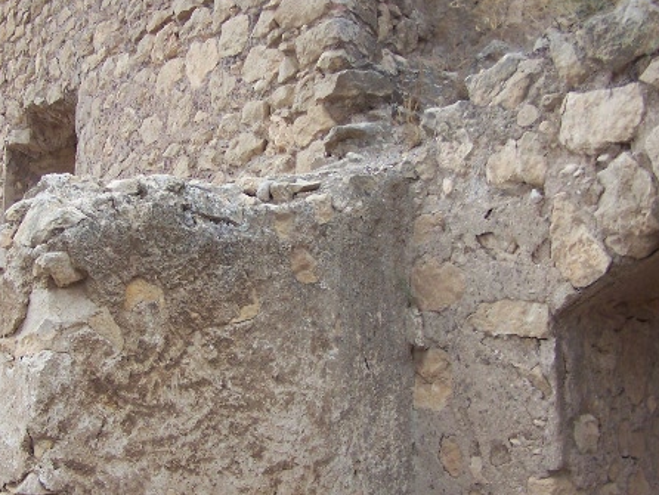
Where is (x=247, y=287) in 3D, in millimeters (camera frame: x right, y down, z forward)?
(-245, 118, 2578)

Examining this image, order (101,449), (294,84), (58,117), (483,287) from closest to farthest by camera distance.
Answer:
1. (101,449)
2. (483,287)
3. (294,84)
4. (58,117)

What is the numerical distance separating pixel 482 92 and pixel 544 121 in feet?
0.89

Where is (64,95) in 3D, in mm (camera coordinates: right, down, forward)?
(-1723, -990, 5535)

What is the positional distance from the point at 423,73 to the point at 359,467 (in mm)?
1752

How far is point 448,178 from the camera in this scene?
2.90 m

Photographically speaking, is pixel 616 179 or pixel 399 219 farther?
pixel 399 219

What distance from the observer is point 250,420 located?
2.55 meters

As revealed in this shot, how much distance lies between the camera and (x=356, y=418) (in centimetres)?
275

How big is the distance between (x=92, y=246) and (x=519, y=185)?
1.28 m

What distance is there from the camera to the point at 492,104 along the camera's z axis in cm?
278

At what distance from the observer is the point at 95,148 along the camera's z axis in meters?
5.08

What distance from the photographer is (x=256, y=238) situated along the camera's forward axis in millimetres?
2631

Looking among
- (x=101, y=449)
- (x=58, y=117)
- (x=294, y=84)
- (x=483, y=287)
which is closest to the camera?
(x=101, y=449)

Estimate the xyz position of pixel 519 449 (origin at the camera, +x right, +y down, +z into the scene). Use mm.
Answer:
(560, 600, 2647)

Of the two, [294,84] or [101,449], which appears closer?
[101,449]

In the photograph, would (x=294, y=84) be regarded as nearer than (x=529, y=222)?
No

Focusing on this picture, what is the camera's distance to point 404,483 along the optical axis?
9.46 ft

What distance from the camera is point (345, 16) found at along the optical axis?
351 centimetres

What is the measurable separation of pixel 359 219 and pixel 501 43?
3.48 ft

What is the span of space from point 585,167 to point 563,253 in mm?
249

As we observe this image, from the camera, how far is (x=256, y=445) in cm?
255

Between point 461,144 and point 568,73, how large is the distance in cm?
42
